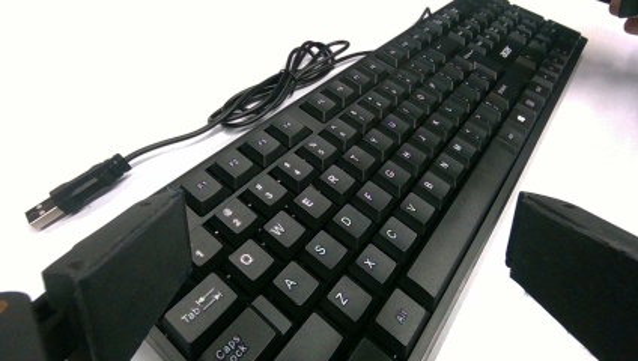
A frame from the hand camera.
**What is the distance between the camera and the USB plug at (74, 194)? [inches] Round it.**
I'd say 6 in.

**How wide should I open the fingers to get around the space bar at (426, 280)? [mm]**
Just about 15 mm.

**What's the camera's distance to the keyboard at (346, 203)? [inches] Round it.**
About 6 in.

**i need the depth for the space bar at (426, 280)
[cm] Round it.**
That's 13 cm.

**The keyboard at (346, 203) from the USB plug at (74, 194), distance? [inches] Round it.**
Estimated: 5 in.

